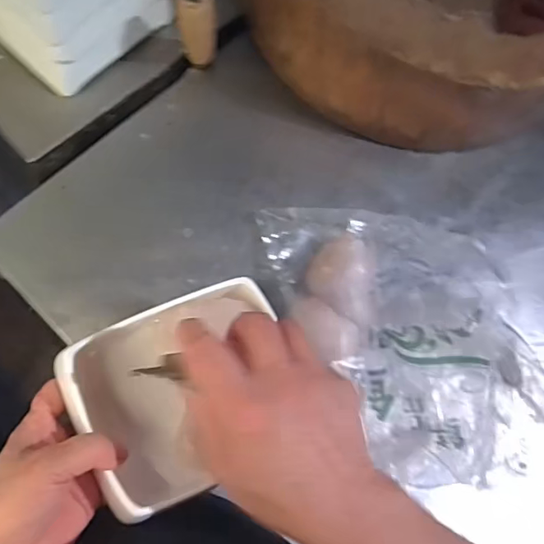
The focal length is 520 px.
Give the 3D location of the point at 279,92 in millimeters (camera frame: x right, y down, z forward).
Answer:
(1, -193, 590)

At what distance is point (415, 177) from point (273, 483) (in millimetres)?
406

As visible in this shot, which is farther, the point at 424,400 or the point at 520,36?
the point at 520,36

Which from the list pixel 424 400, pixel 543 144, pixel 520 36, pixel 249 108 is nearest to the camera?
pixel 424 400

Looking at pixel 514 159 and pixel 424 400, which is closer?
pixel 424 400

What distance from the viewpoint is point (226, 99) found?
1.884 ft

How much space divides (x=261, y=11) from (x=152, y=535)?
1.633 ft

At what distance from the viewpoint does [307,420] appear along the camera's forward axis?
0.882 ft

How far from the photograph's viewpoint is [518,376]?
540mm

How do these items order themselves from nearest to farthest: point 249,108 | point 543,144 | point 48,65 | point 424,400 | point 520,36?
point 424,400, point 48,65, point 520,36, point 249,108, point 543,144

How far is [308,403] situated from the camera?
0.27 meters

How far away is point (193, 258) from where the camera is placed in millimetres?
505

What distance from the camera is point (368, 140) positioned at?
0.58 m

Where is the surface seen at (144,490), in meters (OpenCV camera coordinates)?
(-0.091, 0.154, 0.342)

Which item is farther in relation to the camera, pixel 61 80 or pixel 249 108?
pixel 249 108

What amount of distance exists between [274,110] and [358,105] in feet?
0.30

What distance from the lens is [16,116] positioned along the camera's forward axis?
50.3 cm

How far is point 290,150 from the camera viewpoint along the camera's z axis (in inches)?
22.11

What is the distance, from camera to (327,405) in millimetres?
277

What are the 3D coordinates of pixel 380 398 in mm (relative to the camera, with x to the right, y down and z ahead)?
(82, 103, 429)

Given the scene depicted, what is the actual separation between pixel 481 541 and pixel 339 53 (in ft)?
1.54

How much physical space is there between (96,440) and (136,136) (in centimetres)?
34.0

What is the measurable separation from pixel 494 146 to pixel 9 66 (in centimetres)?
52.0
